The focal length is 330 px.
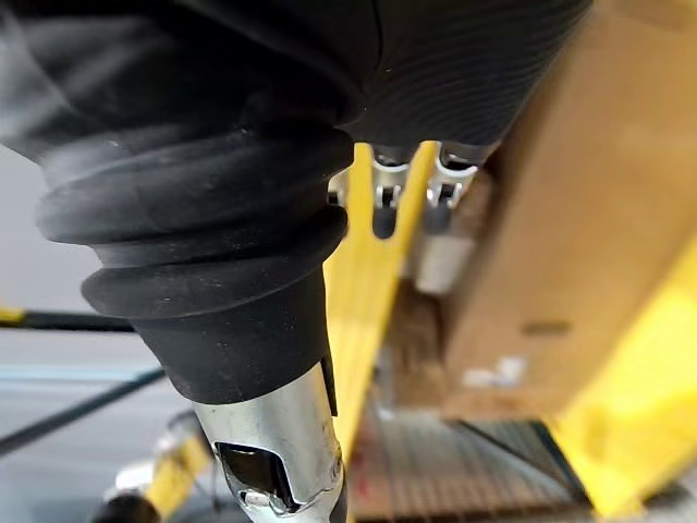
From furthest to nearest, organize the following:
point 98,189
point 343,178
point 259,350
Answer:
point 343,178
point 259,350
point 98,189

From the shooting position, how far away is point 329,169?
6.3cm

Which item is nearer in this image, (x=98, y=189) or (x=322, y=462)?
(x=98, y=189)

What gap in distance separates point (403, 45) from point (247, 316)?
0.062 m

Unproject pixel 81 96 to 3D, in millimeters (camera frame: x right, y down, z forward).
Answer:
(-33, -23, 42)

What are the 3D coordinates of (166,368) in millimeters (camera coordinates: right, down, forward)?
(-42, 23, 80)

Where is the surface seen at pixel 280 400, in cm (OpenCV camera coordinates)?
(-1.5, 3.2, 8.3)

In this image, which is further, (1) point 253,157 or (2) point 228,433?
(2) point 228,433

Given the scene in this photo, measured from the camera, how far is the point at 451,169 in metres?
0.143

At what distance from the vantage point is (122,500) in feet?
1.394

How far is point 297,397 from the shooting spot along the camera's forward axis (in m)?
0.085

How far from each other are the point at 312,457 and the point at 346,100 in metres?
0.092

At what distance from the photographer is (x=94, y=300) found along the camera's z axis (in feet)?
0.200

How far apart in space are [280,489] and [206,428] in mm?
28

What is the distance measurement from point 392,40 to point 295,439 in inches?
3.77

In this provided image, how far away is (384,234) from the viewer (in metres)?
0.195

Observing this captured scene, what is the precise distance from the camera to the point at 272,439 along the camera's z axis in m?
0.086

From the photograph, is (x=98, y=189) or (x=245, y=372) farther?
(x=245, y=372)

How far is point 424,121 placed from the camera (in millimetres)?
87

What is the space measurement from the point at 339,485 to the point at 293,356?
58 mm

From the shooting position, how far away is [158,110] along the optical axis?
4.5cm

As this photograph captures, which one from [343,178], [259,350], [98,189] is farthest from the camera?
[343,178]

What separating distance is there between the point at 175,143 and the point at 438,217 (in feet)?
0.532
